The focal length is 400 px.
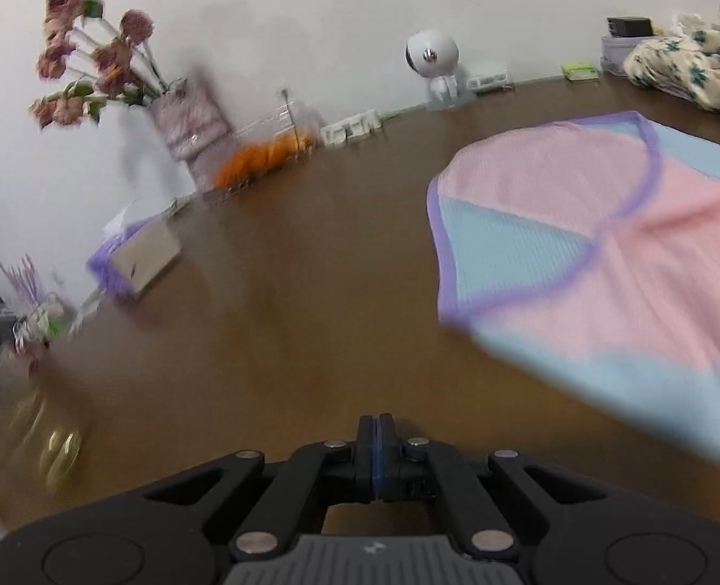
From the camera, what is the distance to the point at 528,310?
0.617 ft

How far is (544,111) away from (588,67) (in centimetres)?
21.1

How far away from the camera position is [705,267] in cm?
14.8

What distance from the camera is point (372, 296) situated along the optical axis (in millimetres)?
257

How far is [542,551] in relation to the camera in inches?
2.01

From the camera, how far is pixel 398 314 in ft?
0.761

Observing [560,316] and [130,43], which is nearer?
[560,316]

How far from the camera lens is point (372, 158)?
49.5cm

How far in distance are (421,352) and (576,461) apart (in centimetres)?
9.7

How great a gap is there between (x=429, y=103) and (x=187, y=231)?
1.496ft

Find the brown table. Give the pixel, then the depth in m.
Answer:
(296,312), 0.280 m

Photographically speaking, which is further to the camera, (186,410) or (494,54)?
(494,54)

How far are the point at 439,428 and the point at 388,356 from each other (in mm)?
56

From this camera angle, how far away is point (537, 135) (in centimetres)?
36.5

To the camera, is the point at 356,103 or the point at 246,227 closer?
the point at 246,227

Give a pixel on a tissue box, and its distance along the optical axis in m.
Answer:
(143, 259), 0.487 m

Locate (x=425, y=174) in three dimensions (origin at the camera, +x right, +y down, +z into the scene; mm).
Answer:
(63, -117, 383)

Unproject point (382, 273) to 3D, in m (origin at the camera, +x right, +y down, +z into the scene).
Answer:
(0.015, -0.013, 0.274)

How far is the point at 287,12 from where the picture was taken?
623 mm
